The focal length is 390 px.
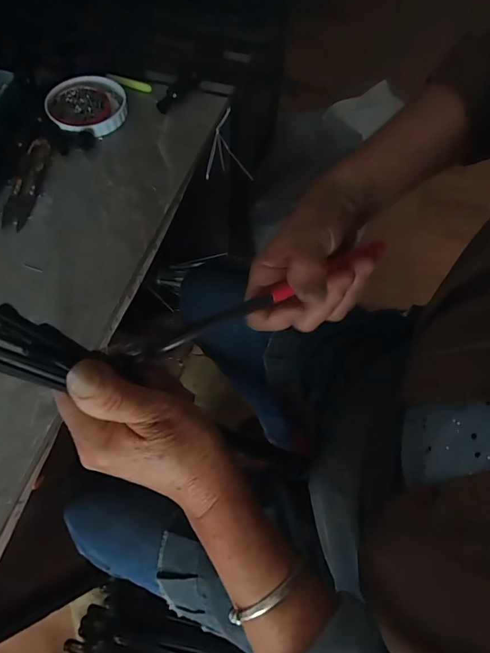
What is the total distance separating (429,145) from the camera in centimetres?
31.5

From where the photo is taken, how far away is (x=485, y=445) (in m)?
0.215

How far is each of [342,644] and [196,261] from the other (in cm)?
108.3

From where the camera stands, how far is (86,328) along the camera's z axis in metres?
0.340

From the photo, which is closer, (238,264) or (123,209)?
(123,209)

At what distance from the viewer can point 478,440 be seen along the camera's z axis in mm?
222

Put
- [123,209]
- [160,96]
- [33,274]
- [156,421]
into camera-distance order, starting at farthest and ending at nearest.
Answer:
[160,96] > [123,209] > [33,274] > [156,421]

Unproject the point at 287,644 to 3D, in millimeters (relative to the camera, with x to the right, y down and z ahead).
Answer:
(22, 167, 215)

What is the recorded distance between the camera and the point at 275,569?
0.739ft

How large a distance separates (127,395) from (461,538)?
17.6cm

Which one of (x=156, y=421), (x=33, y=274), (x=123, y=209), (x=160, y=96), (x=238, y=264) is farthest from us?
(x=238, y=264)

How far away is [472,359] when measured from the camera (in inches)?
8.50

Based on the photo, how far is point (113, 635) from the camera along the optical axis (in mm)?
770

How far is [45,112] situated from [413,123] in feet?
1.264

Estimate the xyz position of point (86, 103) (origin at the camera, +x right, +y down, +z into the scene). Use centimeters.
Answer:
(-18.5, -26.0, 44.4)

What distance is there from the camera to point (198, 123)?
1.475 feet

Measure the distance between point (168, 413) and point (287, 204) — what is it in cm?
90.5

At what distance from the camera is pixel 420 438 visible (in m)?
0.275

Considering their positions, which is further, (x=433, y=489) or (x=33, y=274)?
(x=33, y=274)

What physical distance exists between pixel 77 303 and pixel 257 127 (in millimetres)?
608

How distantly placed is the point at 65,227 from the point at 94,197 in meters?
0.045

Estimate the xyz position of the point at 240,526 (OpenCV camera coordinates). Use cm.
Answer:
(-0.3, 11.3, 22.8)

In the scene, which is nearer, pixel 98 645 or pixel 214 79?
pixel 214 79
